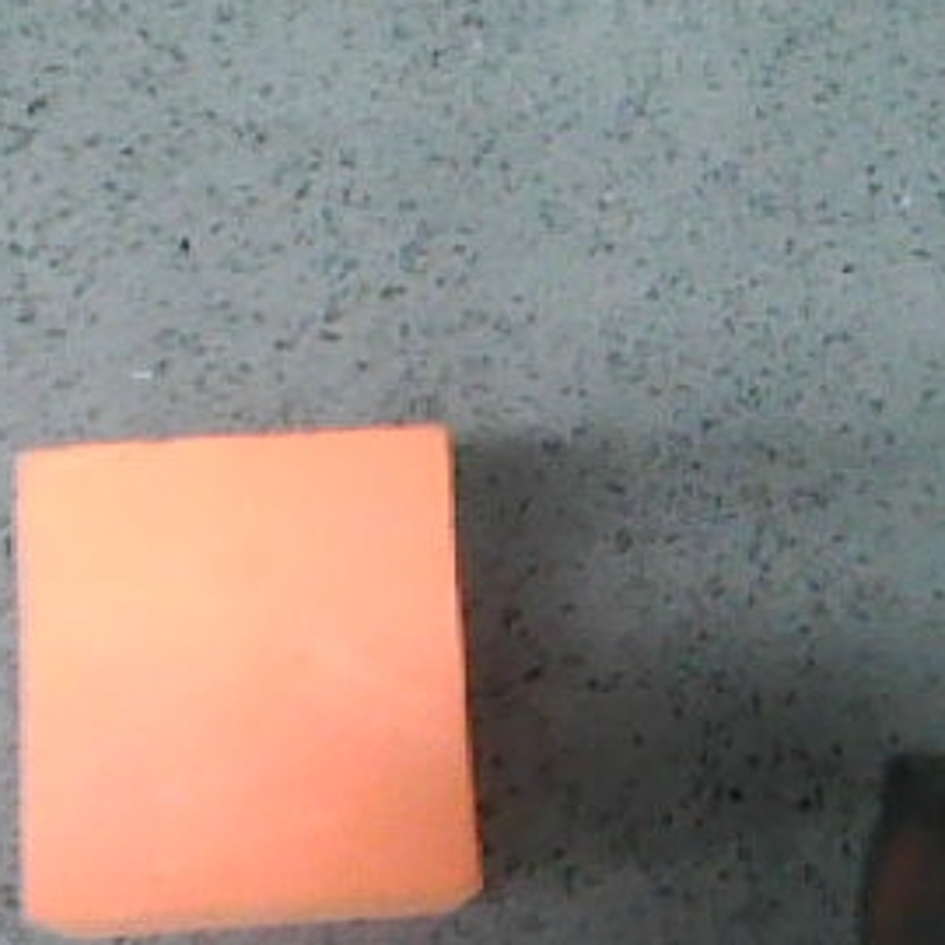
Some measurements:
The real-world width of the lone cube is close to 0.058 m.
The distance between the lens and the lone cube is 0.225 m.
